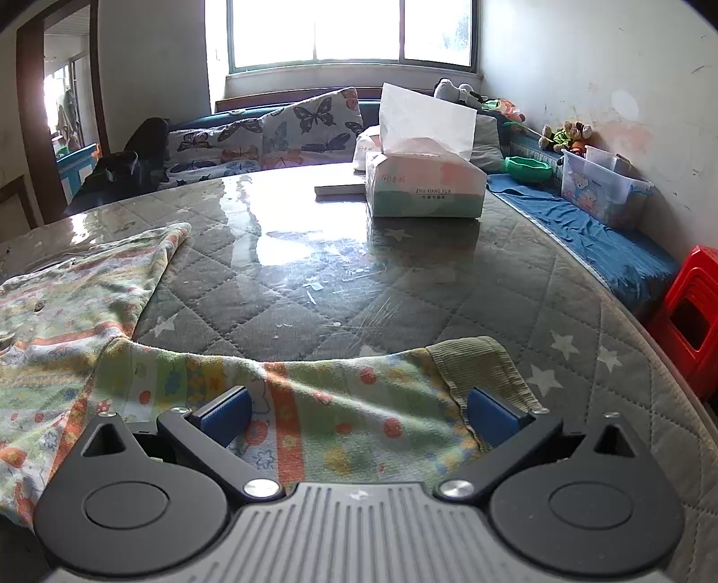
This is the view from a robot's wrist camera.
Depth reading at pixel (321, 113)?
It's roughly 5.3 ft from the lens.
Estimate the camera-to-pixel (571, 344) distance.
Roughly 0.6 ft from the viewpoint.
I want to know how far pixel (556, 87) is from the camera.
4.8 ft.
